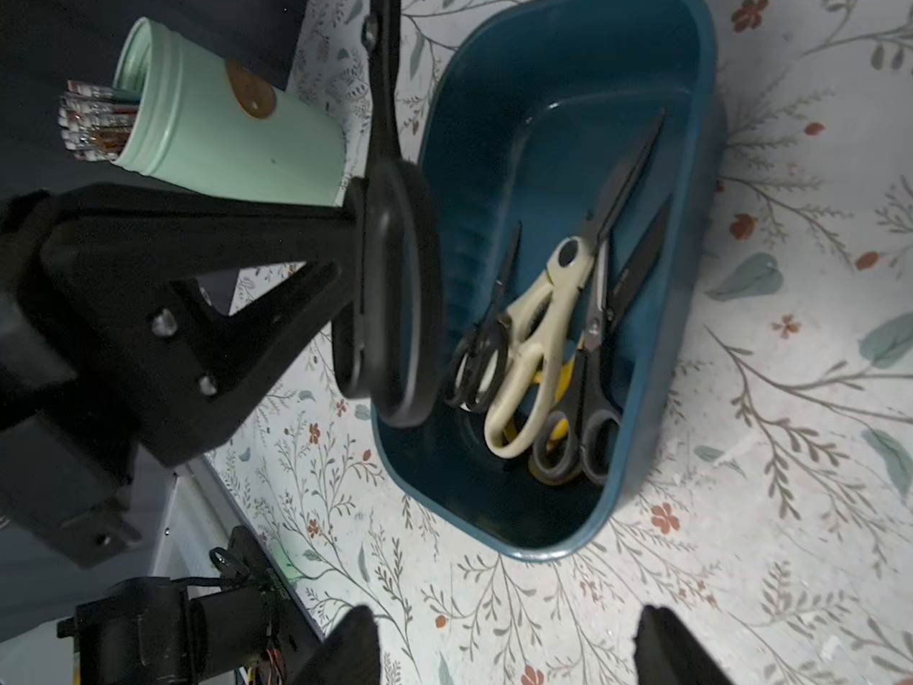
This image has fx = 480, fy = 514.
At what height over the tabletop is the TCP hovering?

0.162 m

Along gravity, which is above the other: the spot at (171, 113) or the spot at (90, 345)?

The spot at (90, 345)

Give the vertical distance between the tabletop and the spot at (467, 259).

0.021 m

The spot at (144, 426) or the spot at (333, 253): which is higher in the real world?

The spot at (144, 426)

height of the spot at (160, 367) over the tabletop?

0.199 m

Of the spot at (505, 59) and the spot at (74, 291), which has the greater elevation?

The spot at (74, 291)

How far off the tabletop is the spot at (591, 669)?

0.000 m

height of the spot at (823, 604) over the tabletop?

0.000 m

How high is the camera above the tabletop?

0.243 m

